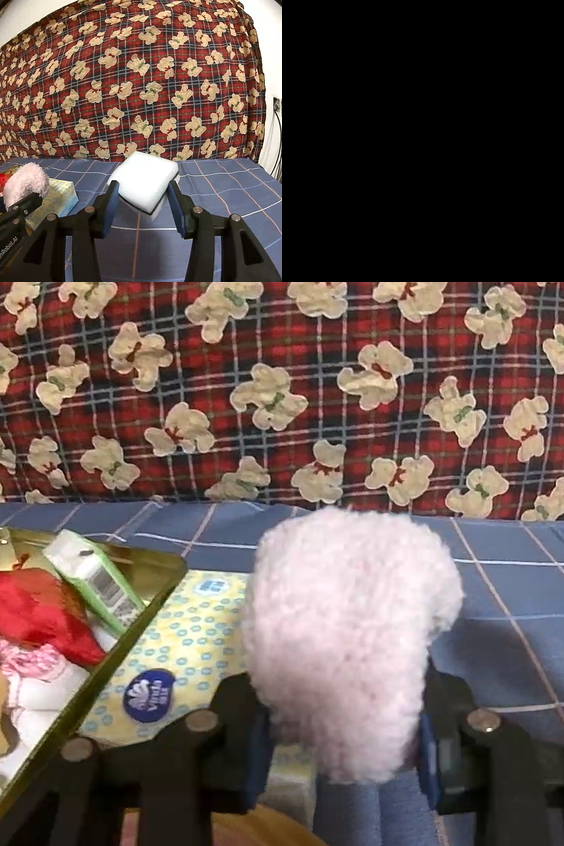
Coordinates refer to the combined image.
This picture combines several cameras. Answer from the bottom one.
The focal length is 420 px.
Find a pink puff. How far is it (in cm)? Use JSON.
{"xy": [348, 636], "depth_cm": 8.9}
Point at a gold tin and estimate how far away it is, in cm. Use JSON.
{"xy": [129, 636], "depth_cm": 17.5}
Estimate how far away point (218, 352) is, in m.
0.38
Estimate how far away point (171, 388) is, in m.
0.39
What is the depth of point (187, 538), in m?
0.38
